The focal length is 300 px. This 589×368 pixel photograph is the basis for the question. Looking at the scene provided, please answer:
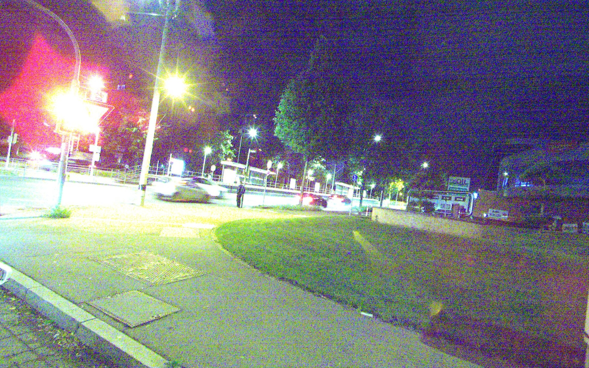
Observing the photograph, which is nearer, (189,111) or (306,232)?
(306,232)

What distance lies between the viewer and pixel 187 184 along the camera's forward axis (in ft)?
74.3

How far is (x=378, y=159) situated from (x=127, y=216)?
36888mm

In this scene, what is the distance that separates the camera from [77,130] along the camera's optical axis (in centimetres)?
849

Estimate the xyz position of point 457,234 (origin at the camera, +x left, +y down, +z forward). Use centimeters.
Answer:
(-403, 102, 756)

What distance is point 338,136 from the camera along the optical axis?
23.7 meters

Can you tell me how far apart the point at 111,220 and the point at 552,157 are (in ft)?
176

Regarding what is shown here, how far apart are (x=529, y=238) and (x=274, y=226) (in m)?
8.02

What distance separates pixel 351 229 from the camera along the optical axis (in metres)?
7.39

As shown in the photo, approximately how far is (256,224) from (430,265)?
5490mm

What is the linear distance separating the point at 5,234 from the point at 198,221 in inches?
1920

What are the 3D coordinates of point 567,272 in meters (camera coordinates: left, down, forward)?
(-4.87, 1.39, 5.42)

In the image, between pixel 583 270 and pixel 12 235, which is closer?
pixel 583 270

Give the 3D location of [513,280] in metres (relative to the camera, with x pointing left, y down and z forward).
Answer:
(-3.55, 1.38, 4.93)

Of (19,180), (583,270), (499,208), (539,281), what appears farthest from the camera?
(499,208)

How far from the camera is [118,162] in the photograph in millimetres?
60947

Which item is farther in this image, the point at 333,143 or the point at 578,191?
the point at 578,191

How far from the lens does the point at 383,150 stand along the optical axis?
34600mm

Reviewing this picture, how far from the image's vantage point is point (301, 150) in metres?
24.3

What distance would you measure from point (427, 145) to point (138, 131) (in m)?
52.2

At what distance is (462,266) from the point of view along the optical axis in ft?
17.6

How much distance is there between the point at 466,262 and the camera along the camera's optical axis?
547 cm

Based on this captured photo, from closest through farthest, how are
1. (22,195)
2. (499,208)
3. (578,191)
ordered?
(22,195) < (578,191) < (499,208)
